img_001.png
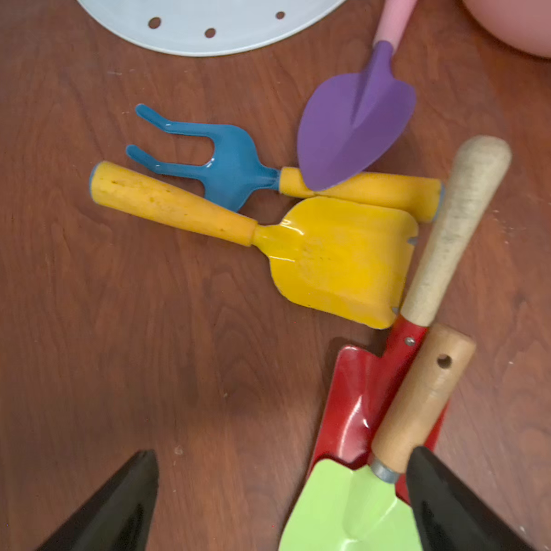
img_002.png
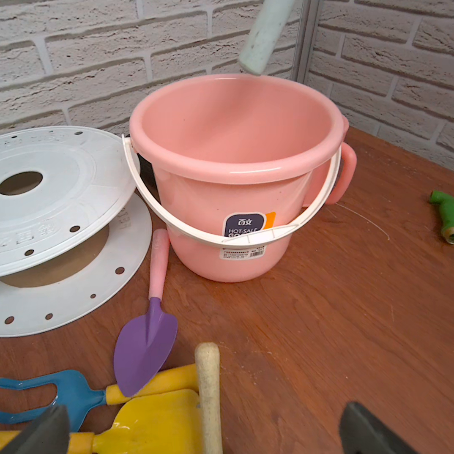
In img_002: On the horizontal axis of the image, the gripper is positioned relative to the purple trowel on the right.
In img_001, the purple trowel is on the right.
